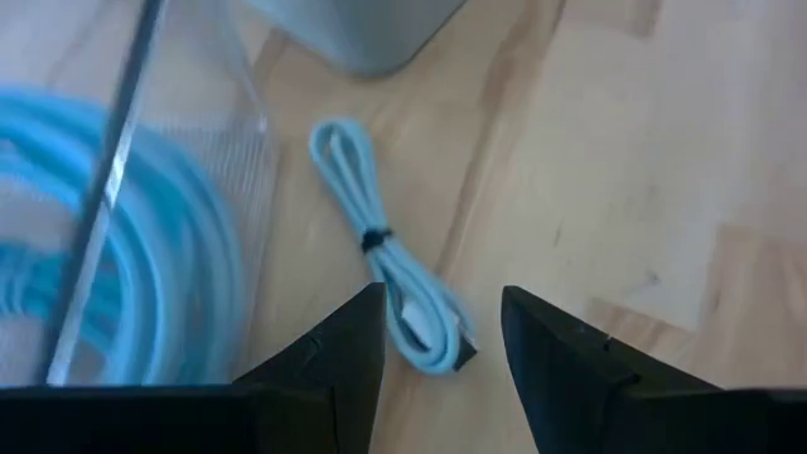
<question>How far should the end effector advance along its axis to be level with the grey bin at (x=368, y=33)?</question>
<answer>94 millimetres forward.</answer>
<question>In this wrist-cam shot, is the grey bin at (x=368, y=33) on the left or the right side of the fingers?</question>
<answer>That's left.</answer>
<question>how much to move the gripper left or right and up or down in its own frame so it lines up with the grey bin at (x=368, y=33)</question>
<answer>It's 27 millimetres left and 75 millimetres up.</answer>
